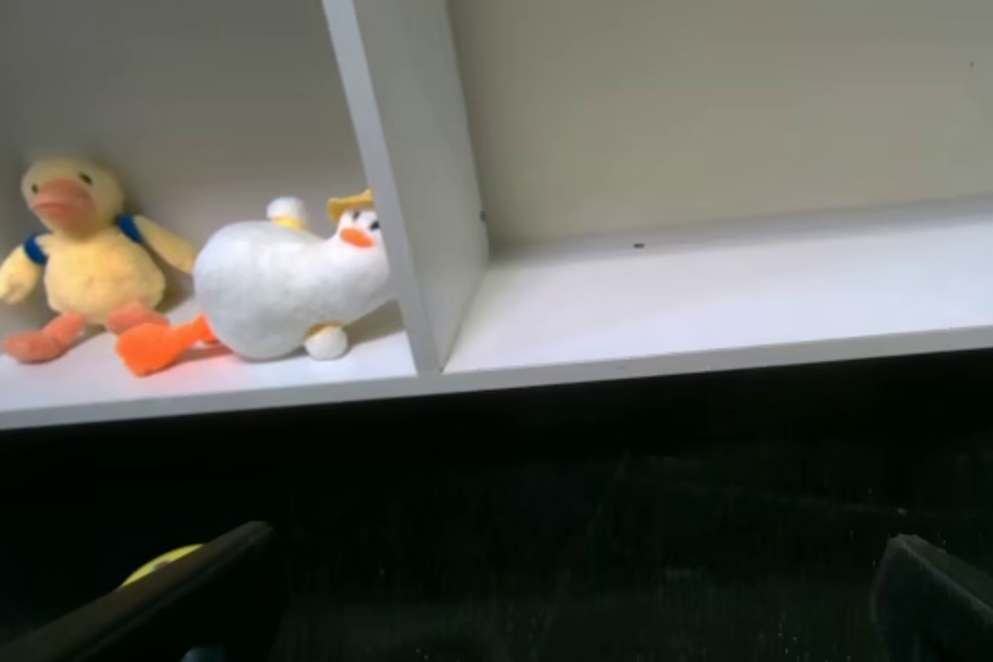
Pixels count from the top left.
With left and right reversed by mistake, which of the plush duck located at 290,284 or the yellow duck located at 96,267 would be picked as 'the one on the left'?
The plush duck.
Scanning the gripper left-to-right across the camera view, does it line up with the yellow duck located at 96,267 before or after crossing where it is now?
Before.
